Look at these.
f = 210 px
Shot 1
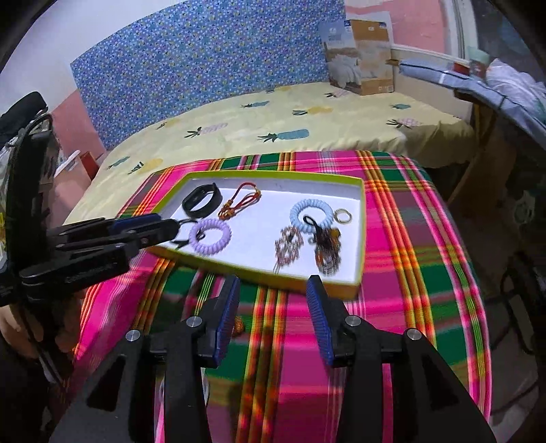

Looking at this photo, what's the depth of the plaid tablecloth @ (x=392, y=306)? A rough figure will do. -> Roughly 16 cm.
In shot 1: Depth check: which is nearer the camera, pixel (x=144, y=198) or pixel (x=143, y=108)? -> Pixel (x=144, y=198).
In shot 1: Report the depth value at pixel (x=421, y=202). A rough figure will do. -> Roughly 24 cm.
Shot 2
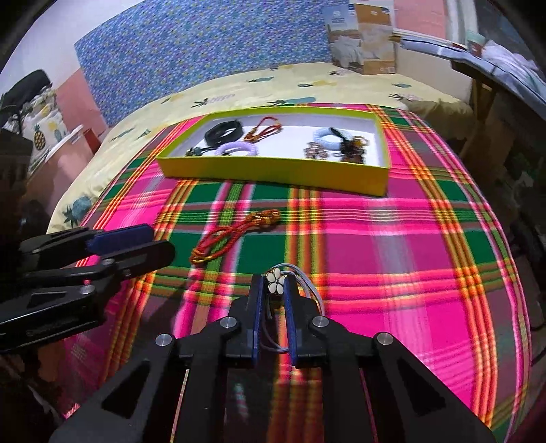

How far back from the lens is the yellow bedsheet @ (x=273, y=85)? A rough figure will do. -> Roughly 83 cm.
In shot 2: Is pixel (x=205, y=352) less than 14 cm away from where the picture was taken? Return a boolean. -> True
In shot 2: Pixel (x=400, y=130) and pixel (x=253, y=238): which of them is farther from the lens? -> Pixel (x=400, y=130).
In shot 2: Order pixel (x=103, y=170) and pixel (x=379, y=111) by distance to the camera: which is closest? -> Pixel (x=379, y=111).
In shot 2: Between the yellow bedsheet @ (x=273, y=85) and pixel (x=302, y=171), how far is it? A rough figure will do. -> Roughly 90 cm.
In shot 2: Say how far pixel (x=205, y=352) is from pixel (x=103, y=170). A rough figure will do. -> Roughly 74 cm.
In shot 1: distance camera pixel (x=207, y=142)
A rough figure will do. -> Roughly 71 cm.
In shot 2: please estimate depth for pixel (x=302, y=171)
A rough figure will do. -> Roughly 19 cm.
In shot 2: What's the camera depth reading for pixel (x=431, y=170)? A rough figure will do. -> Roughly 19 cm.
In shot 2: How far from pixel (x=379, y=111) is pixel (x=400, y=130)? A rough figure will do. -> Roughly 8 cm.
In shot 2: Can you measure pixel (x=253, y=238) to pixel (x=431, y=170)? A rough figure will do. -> Roughly 23 cm.
